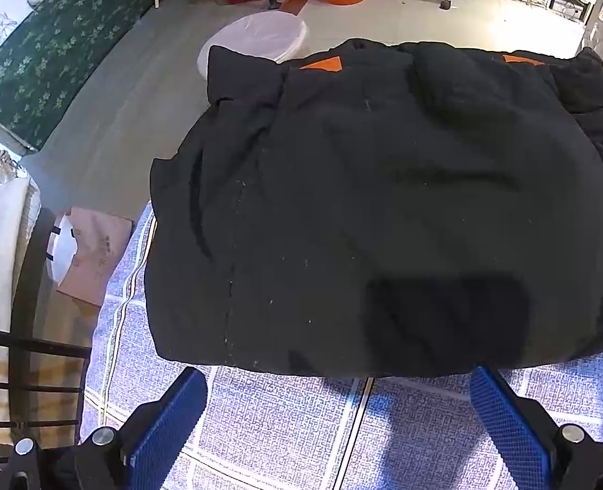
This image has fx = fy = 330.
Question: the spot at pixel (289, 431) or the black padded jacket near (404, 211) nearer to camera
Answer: The black padded jacket near (404, 211).

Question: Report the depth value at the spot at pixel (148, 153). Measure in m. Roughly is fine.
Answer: 1.24m.

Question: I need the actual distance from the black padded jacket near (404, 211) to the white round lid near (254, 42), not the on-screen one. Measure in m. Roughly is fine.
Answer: 0.83m.

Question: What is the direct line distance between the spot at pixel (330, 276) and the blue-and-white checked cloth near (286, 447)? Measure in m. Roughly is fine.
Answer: 0.22m.

